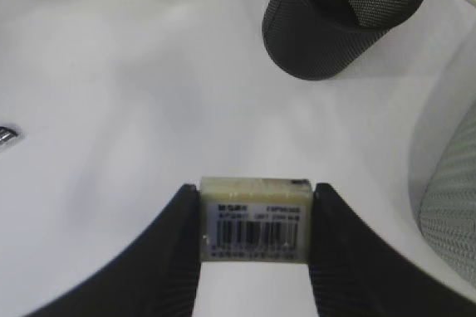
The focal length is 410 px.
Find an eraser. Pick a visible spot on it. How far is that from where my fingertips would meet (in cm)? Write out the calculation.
Where the fingertips would meet: at (252, 195), depth ≈ 12.1 cm
Eraser: at (255, 221), depth ≈ 11.2 cm
Ahead = object depth - fingertip depth = 11.2 - 12.1 = -0.9 cm
Right of the fingertips ≈ 0.1 cm
Down from the fingertips ≈ 0.5 cm
Distance = √(ahead² + right² + down²) = √((-0.9)² + 0.1² + 0.5²) = 1.0 cm
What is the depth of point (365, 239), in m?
0.086
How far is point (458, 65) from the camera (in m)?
0.345
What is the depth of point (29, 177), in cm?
27.9
